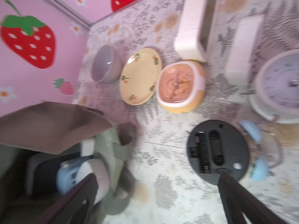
[request] How far into the scene is the twin-bell clock at pixel (217,151), counting from the camera? [inches]
[reply] From where the picture was taken, the twin-bell clock at pixel (217,151) is about 7.0 in away.
[request] Side offset from my fingertips to the twin-bell clock at pixel (217,151)? [inches]
[reply] Measured left/right from the fingertips, the twin-bell clock at pixel (217,151) sits 3.3 in to the right.
[request] gripper to the lilac clock at pixel (298,83): go left or go right?
[reply] For alignment with the lilac clock at pixel (298,83), the direction of travel is right.
[request] What forward advance puts the fingertips level with the lilac clock at pixel (298,83)? [inches]
[reply] The approach depth from the fingertips to the lilac clock at pixel (298,83) is about 3.3 in.
[request] On the wrist camera, does the arm need to shift up or down to be pointed dead at the lilac clock at pixel (298,83)?
[reply] Per the wrist feed, pointing the jaws at the lilac clock at pixel (298,83) needs a move up.
